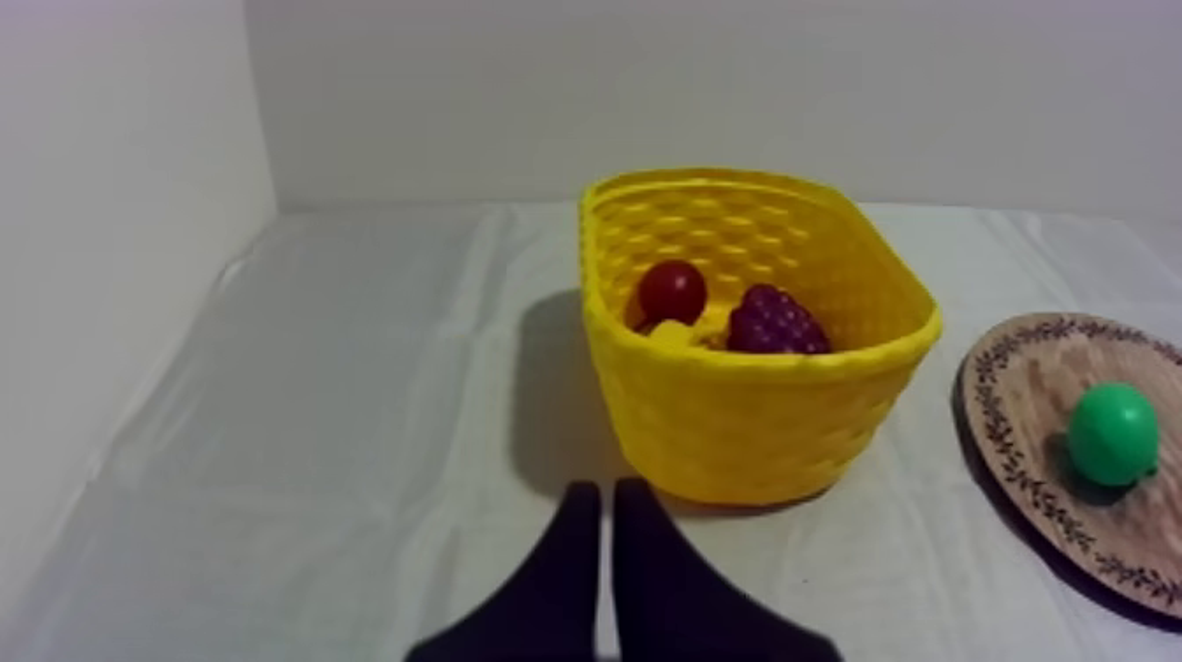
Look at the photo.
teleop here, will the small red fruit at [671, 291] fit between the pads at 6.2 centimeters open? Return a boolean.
True
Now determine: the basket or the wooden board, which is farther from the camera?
wooden board
